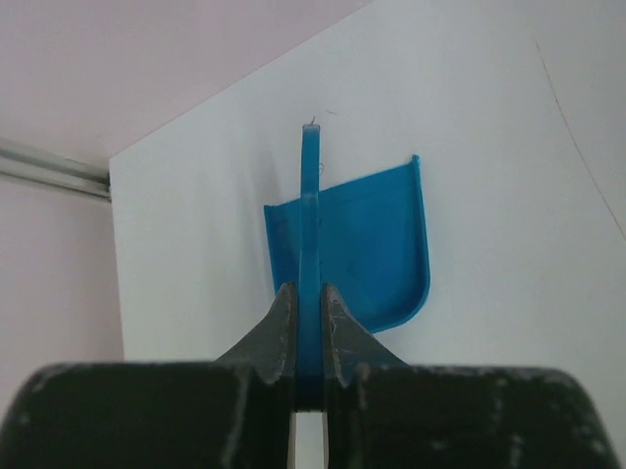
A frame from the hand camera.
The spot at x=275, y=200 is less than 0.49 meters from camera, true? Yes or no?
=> Yes
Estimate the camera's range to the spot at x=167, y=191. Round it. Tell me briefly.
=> The spot at x=167, y=191 is at a depth of 0.38 meters.
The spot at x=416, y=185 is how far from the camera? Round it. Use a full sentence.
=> The distance from the camera to the spot at x=416, y=185 is 0.26 meters.
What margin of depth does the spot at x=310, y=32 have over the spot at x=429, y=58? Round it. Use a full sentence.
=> The distance from the camera to the spot at x=310, y=32 exceeds that to the spot at x=429, y=58 by 0.05 meters.
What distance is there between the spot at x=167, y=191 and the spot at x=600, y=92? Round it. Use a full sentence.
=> The spot at x=167, y=191 and the spot at x=600, y=92 sit about 0.36 meters from each other.
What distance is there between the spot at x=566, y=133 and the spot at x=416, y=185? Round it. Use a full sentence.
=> The estimated distance from the spot at x=416, y=185 to the spot at x=566, y=133 is 0.09 meters.
